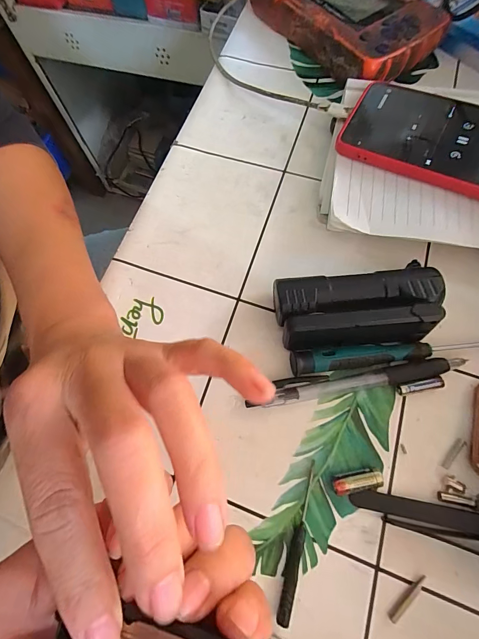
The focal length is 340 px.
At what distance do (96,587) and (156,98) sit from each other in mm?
1066

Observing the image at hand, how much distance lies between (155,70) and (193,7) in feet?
0.484

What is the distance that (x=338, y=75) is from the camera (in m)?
0.293

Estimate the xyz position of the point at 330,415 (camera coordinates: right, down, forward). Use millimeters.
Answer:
(56, 57, 225)

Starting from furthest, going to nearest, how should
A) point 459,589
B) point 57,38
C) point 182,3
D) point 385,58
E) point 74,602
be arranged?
point 57,38 → point 182,3 → point 385,58 → point 459,589 → point 74,602

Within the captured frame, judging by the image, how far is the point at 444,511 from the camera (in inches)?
8.24

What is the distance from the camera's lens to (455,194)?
0.768 feet

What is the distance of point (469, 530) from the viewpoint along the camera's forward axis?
0.675ft

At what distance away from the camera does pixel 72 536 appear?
0.103m

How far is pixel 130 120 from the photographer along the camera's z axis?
959 millimetres

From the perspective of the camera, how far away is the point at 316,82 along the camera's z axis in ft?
1.006

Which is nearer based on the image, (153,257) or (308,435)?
(308,435)

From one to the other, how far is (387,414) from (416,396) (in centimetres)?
2.1

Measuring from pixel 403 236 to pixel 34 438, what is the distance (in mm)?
239

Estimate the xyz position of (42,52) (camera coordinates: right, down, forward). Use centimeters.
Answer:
(-41.9, -57.0, 61.9)

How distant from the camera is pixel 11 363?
0.281 meters

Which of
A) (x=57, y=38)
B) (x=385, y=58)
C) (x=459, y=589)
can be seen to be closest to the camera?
(x=459, y=589)

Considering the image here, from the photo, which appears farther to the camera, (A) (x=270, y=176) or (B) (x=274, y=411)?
(A) (x=270, y=176)

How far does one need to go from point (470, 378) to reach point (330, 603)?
15.2 cm

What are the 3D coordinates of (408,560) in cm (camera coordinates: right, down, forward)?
(9.0, 12.7, 20.7)

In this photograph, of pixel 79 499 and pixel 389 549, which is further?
pixel 389 549

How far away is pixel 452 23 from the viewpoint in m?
0.273

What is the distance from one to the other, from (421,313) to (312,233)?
0.095m
